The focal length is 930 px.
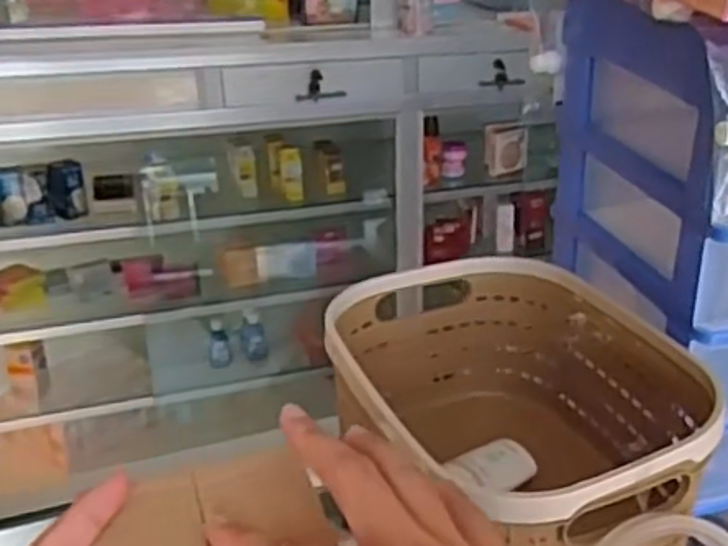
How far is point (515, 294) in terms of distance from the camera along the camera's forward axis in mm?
574

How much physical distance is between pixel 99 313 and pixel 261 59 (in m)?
0.58

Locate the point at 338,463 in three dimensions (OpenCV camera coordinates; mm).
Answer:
(-8, 67, 329)

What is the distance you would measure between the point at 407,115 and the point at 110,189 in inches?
22.08

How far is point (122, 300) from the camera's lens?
6.052 ft

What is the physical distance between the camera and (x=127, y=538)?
0.34m

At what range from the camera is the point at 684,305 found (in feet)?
1.51

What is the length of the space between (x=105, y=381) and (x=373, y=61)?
2.696 feet

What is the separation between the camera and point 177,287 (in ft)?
6.15

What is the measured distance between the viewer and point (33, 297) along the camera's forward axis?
1.81 meters

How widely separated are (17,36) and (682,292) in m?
1.53

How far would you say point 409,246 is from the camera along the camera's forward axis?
1.86 metres

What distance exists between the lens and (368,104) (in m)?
1.77

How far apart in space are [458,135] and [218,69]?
526 mm

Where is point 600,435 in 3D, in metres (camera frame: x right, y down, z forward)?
(0.143, 0.097, 0.542)

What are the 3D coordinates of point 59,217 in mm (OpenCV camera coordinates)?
(-534, -100, 1755)

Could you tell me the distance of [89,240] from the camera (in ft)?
5.92

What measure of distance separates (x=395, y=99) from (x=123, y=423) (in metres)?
0.88
